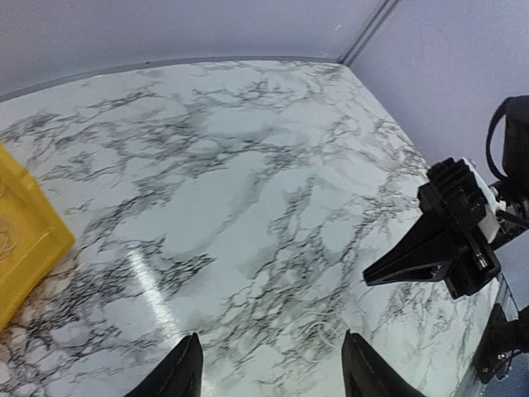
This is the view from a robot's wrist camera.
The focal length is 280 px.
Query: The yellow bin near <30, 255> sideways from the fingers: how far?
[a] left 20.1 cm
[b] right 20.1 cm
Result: [a]
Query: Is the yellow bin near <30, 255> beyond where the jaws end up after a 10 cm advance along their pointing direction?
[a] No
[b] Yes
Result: [a]
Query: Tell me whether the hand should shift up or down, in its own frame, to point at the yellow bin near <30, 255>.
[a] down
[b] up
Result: [a]
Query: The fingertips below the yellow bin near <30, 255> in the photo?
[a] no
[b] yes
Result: [b]
